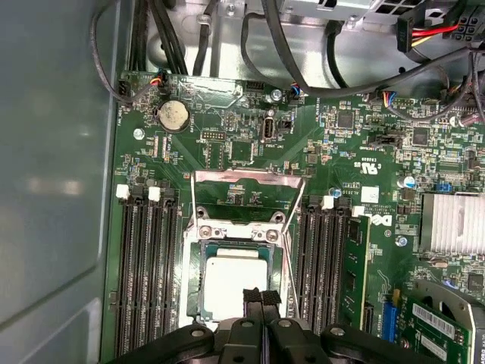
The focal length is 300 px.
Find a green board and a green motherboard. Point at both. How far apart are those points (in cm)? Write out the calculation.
Green board: pixel (319, 144), depth ≈ 21.7 cm
Green motherboard: pixel (351, 153), depth ≈ 21.8 cm
Offset across the image ≈ 2.5 cm
Depth offset = 21.8 - 21.7 = 0.1 cm
Total distance = √(offset across the image² + depth offset²) = √(2.5² + 0.1²) = 2.5 cm
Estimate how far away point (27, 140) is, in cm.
12.2
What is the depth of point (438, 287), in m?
0.176
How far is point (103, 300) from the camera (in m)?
0.210
